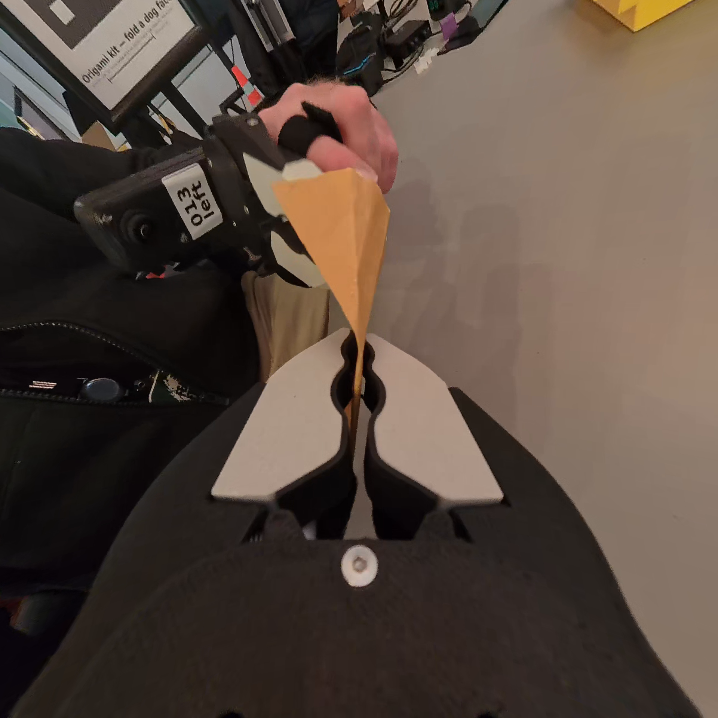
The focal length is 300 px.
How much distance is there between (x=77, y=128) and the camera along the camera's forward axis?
6.595ft

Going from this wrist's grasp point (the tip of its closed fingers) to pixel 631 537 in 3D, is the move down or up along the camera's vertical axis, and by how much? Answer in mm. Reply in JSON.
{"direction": "down", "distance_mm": 101}

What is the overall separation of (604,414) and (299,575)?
0.206 meters

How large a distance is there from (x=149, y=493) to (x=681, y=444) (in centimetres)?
23.6

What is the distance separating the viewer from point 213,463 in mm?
70

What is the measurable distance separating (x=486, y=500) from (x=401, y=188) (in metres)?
0.429

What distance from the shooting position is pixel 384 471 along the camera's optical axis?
69 millimetres

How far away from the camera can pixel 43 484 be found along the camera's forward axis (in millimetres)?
226

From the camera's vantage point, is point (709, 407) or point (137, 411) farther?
point (137, 411)

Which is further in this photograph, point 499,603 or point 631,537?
point 631,537

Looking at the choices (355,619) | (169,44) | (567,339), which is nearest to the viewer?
(355,619)

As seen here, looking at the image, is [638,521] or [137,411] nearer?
[638,521]

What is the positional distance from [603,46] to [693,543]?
1.587ft

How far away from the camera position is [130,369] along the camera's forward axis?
0.937 ft

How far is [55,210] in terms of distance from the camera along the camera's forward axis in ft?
1.039

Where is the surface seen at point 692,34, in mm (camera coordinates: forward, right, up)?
(278, 307, 299)

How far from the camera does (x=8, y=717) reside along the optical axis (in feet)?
0.607

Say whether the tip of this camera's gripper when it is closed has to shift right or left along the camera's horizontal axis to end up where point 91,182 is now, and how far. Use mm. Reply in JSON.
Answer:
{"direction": "left", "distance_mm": 292}

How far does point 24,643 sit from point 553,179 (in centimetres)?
57.9

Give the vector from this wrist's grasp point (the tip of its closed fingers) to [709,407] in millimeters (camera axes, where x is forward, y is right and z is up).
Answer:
(17, 185, -36)

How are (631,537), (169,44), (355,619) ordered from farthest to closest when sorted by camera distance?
(169,44), (631,537), (355,619)

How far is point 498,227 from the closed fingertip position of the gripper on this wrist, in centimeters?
22.9

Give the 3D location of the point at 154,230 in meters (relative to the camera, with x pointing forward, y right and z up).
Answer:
(0.187, -0.127, 0.080)

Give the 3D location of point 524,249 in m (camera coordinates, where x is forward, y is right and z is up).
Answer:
(0.263, 0.144, 0.095)

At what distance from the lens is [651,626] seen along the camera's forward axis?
0.137 meters

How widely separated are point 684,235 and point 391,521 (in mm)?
281

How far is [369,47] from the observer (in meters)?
0.617
